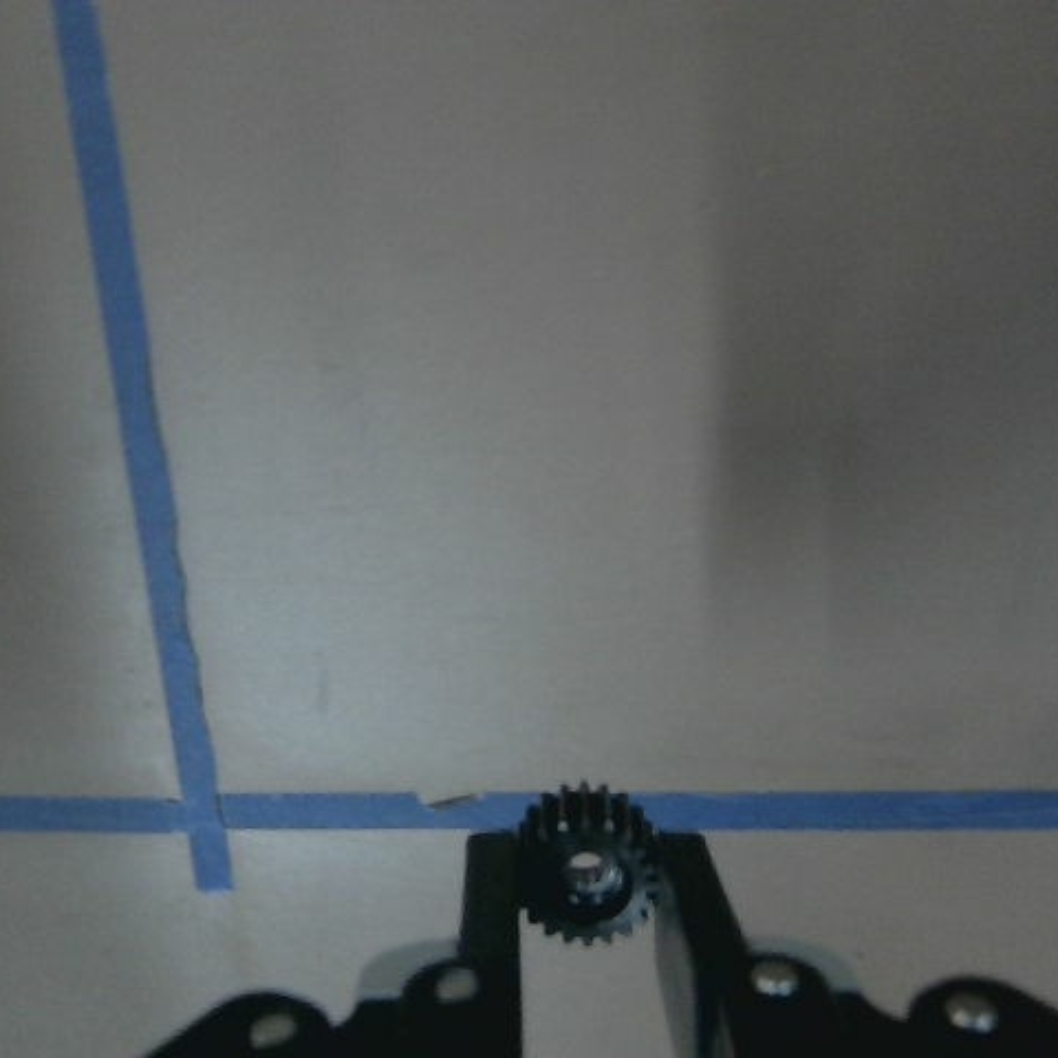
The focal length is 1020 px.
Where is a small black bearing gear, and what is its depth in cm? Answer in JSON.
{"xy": [589, 880], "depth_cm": 15.5}
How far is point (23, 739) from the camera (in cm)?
25.4
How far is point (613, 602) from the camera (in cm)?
23.0
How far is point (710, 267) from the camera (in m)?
0.209
